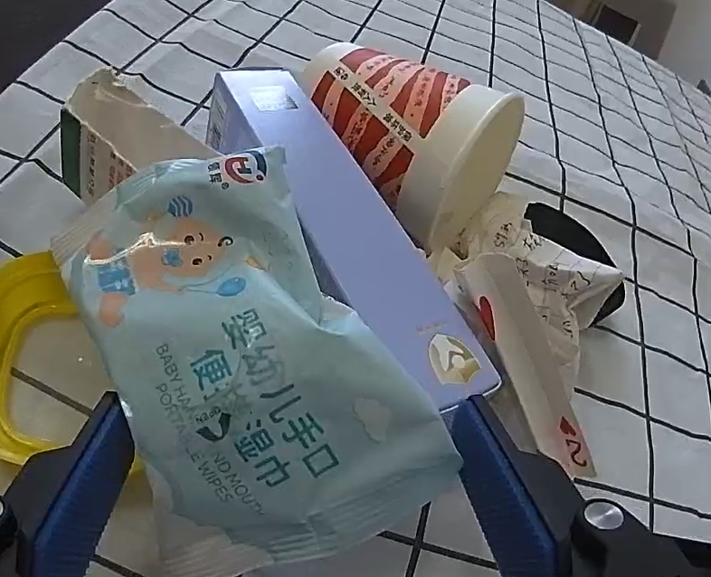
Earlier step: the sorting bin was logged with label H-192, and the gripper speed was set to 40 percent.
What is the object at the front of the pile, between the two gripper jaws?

It is a soft pack of baby hand and mouth wipes.

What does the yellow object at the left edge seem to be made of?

It seems to be made of plastic.

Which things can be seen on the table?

There is a wipes pack, a long lilac box, a red and white cup, an open carton, a yellow plastic item, a crumpled piece with writing on it, a narrow white piece with red marks and a round black object.

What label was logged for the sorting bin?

The sorting bin was logged with label H-192.

Can you tell me which is farther away, the tipped red-striped cup at (421, 125) or the point at (114, 134)?

the tipped red-striped cup

